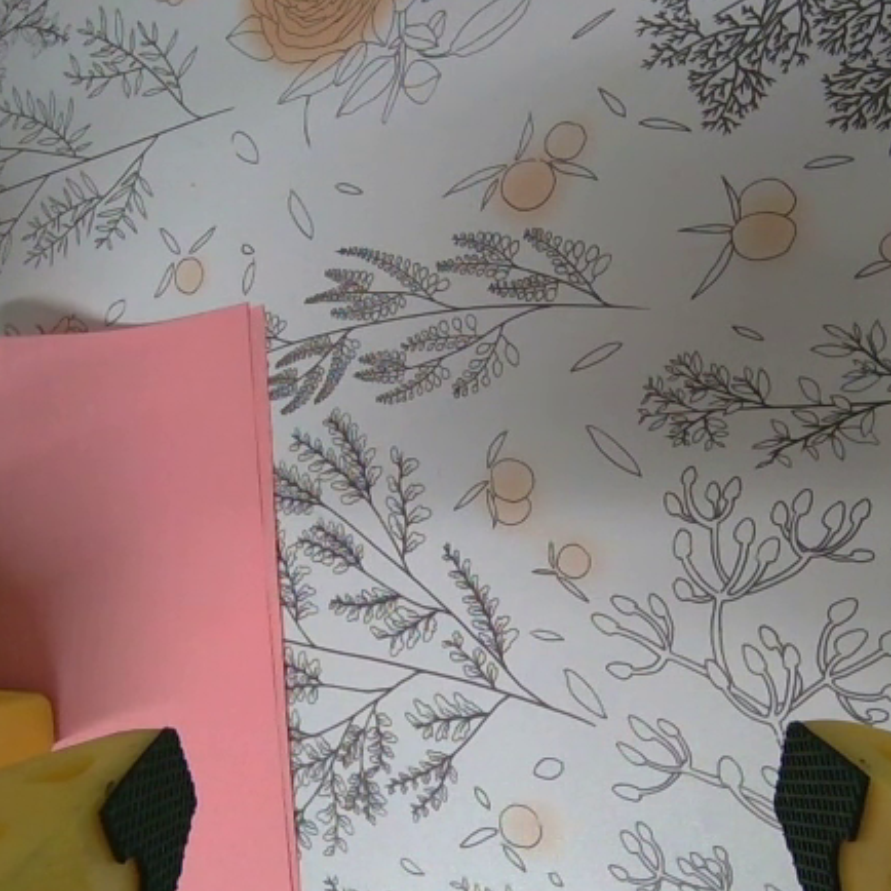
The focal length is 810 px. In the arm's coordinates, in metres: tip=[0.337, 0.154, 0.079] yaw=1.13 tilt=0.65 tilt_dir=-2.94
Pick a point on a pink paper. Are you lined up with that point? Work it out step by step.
Pink paper: pixel (111, 458)
Spot straight below the gripper: (625, 663)
Error right in the image ≈ -0.131 m
Error up in the image ≈ 0.044 m
Image right, in the arm's axes = (cos(yaw), sin(yaw)) = (cos(1.13), sin(1.13)) = (0.427, 0.904)
Image up, in the arm's axes = (-sin(yaw), cos(yaw)) = (-0.904, 0.427)
Move = error right × image right + error up × image up = -0.131 × (0.427, 0.904) + 0.044 × (-0.904, 0.427) = (-0.096, -0.100) m
Target = tip + move = (0.337, 0.154) + (-0.096, -0.100) = (0.241, 0.054) m
Length of the move = √((-0.096)² + (-0.100)²) = 0.139 m
Lined up (within 0.02 m)? 0.139 ≥ 0.02, so no
